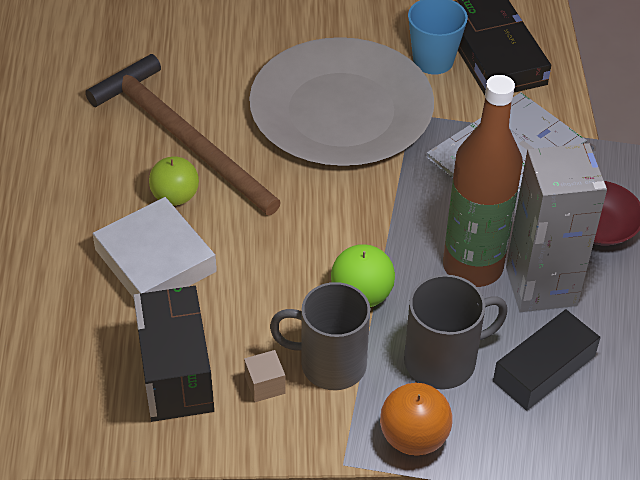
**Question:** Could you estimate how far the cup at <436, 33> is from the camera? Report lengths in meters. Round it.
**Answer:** 1.9 m

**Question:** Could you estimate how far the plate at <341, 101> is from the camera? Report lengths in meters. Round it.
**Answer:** 1.9 m

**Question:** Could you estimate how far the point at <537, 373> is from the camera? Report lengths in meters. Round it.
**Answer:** 1.5 m

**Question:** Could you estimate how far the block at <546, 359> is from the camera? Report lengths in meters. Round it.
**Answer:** 1.5 m

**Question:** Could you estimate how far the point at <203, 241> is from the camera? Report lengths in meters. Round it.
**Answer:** 1.7 m

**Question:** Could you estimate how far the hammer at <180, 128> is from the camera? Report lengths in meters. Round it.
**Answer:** 1.8 m

